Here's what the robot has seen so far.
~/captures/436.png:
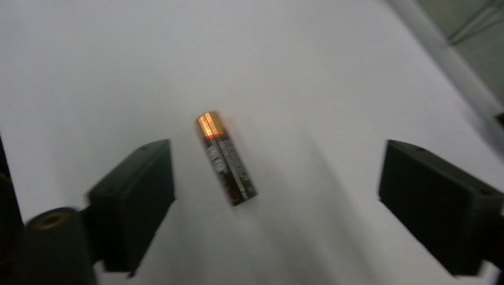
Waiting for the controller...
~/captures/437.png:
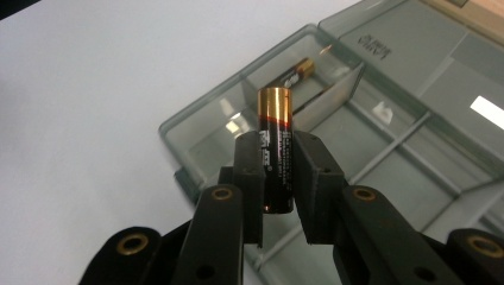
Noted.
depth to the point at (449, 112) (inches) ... 7.4
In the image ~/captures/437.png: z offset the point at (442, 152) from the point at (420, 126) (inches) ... 1.0
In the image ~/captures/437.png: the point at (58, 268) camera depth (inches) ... 6.7
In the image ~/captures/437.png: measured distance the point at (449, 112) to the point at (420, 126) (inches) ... 2.5
